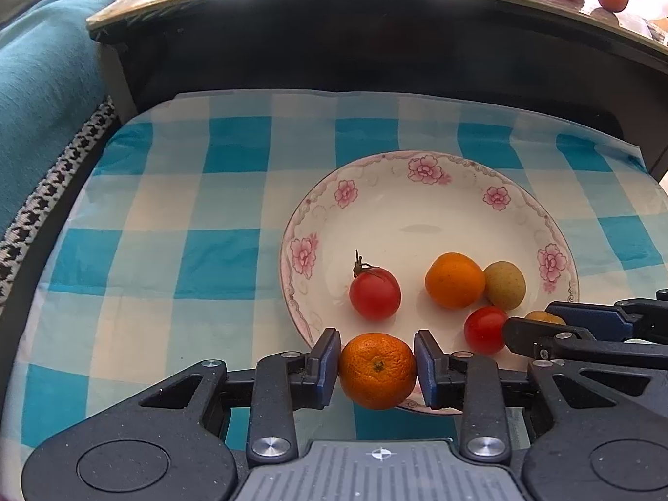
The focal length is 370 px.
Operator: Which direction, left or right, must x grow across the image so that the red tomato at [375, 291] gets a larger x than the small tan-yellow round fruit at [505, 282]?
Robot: left
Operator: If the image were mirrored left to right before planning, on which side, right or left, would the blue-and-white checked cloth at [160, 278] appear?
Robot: right
